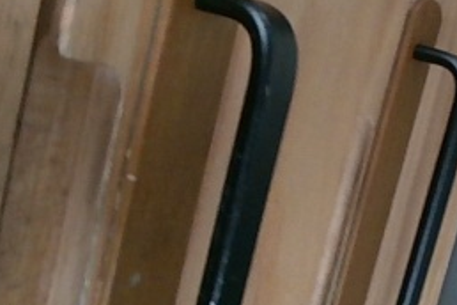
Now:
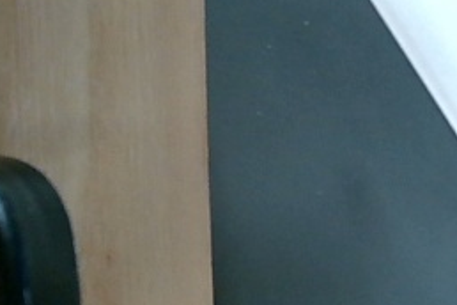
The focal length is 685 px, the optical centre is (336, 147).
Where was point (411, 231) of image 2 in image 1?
out of view
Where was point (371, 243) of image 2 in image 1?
out of view
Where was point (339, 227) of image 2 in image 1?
out of view
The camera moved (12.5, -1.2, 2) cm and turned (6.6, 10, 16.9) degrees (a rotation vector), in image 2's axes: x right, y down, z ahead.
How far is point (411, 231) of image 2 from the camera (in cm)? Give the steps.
In image 1: out of view, so can't triangulate
Depth ≈ 37.0 cm
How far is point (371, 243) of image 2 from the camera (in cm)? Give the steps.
In image 1: out of view, so can't triangulate
Depth ≈ 38.0 cm
